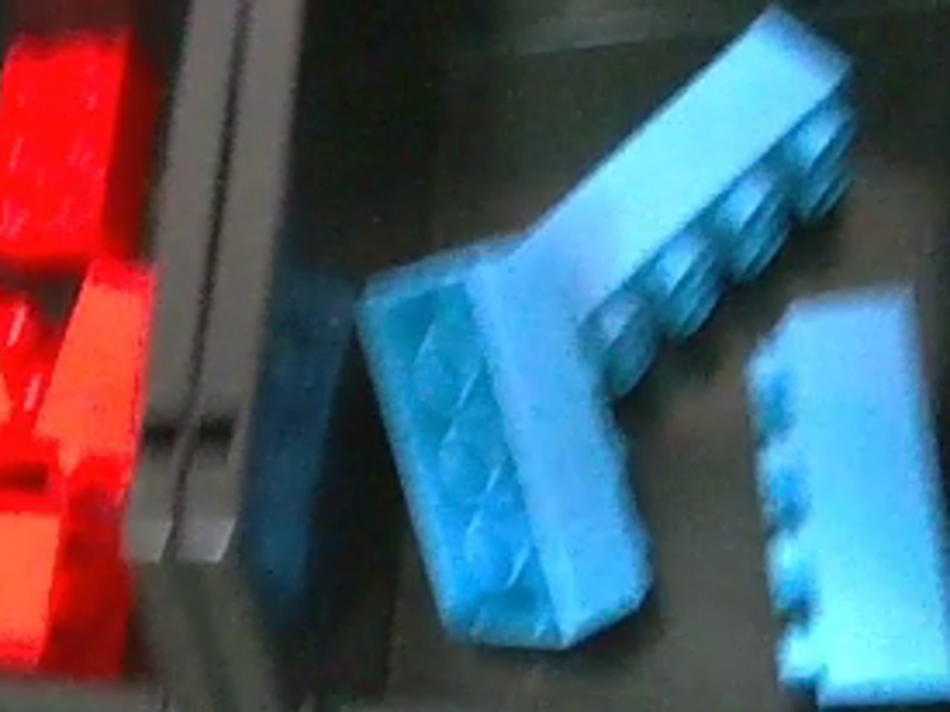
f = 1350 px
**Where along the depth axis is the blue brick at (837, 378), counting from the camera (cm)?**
21.4 cm

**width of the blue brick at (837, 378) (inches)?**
1.0 in

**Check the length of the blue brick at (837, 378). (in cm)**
6.5 cm

